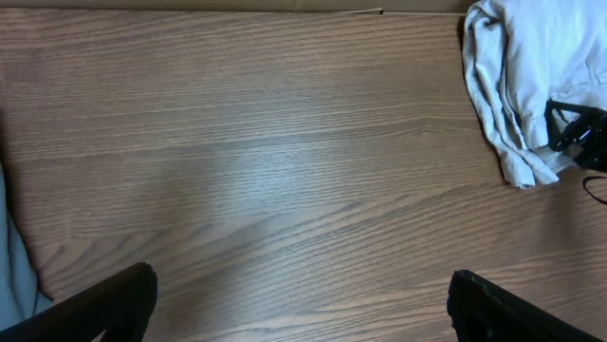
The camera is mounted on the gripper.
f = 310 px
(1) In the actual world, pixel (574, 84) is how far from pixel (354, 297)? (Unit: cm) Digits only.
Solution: 42.0
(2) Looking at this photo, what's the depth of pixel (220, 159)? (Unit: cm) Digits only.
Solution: 36.3
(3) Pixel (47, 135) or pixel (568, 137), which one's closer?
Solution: pixel (47, 135)
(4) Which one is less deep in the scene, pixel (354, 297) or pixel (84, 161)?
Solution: pixel (84, 161)
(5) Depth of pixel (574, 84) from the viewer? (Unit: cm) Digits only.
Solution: 42.3
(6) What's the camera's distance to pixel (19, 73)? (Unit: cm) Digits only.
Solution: 32.2
